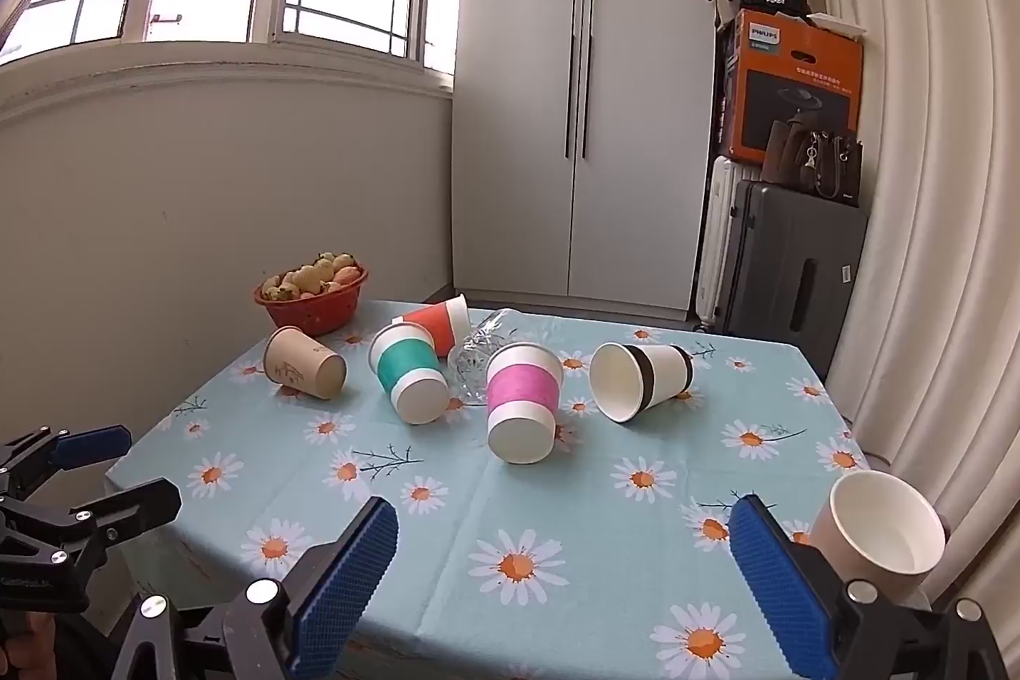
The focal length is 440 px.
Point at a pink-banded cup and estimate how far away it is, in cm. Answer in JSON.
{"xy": [522, 403], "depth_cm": 35.0}
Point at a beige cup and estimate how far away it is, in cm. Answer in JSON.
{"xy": [877, 537], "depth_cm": 23.8}
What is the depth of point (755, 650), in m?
0.217
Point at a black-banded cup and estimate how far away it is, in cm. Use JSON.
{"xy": [640, 381], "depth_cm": 39.1}
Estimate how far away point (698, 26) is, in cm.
114.4
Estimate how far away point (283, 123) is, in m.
0.723
